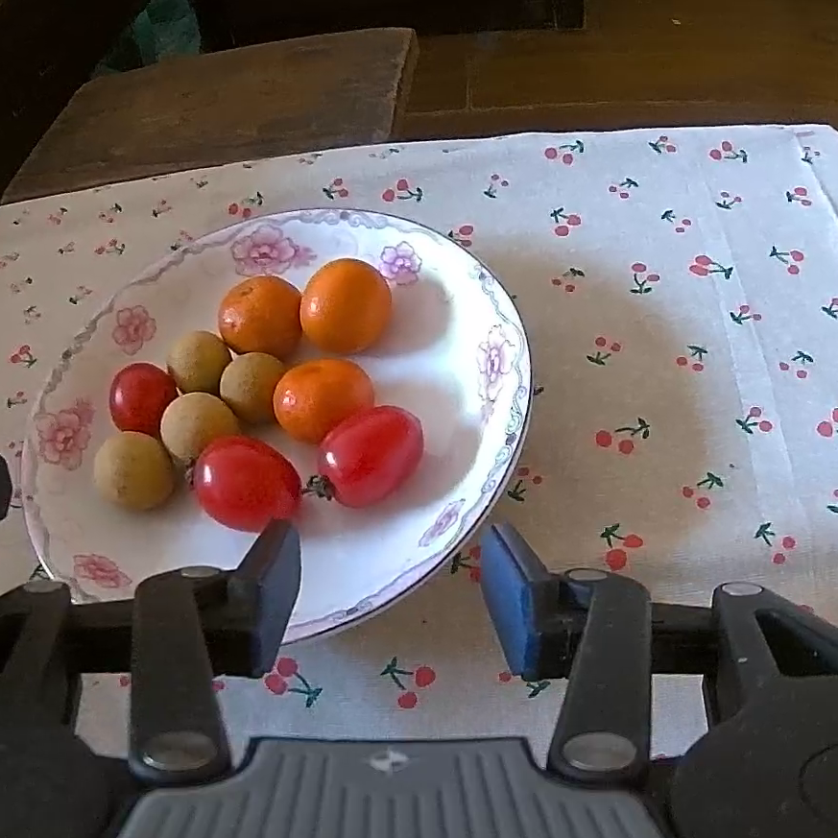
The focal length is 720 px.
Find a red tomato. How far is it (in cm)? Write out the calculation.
Position in the image: (245, 484)
Endpoints: (195, 463), (297, 506)
Size in the image = sqrt((297 - 195)**2 + (506 - 463)**2) = 111 px
Physical size ~ 3.5 cm
Distance = focal length * physical size / size in the image = 720 * 3.5 / 111 = 22.7 cm
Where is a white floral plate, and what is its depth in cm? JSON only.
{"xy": [453, 353], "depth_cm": 25.3}
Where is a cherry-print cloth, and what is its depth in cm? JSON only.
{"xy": [762, 401], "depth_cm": 22.8}
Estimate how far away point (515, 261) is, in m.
0.293
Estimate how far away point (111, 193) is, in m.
0.385
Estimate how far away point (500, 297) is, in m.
0.239
